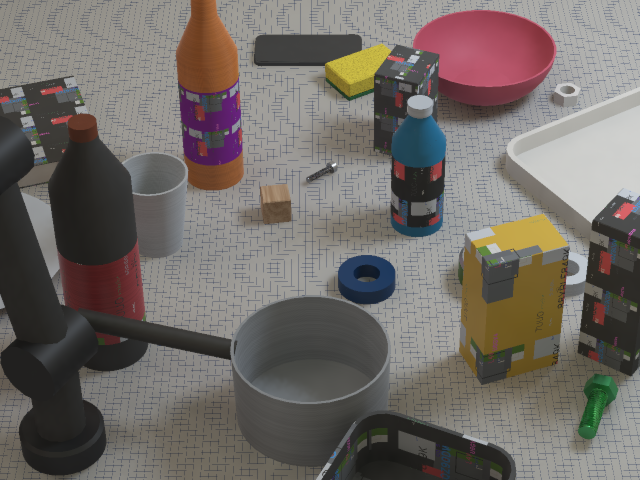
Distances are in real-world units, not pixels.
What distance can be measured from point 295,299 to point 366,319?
0.082 m

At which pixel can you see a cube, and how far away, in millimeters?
[275,204], 2058 millimeters

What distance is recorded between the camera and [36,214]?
2.074 m

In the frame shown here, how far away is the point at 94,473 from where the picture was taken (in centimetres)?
175.0

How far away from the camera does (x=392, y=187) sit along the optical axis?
2.032 metres

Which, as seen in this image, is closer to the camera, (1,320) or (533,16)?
(1,320)

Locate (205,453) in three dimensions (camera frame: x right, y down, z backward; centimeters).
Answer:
(-12.2, 22.7, -177.1)

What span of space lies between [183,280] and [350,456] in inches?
15.23

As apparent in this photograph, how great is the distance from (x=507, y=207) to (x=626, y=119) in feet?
0.841

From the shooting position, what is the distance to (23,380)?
167.9 cm

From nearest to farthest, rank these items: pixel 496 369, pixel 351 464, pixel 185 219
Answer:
1. pixel 351 464
2. pixel 496 369
3. pixel 185 219

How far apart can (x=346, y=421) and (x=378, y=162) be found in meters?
0.540

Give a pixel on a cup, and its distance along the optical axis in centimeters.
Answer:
(158, 201), 195.9 centimeters

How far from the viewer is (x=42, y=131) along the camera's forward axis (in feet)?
7.169

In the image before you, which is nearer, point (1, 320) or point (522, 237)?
point (522, 237)

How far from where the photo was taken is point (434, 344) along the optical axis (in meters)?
1.899

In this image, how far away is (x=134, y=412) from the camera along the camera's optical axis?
182.0cm

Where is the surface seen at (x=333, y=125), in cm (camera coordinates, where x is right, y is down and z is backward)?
(1.8, -15.4, -224.1)

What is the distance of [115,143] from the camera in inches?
87.23
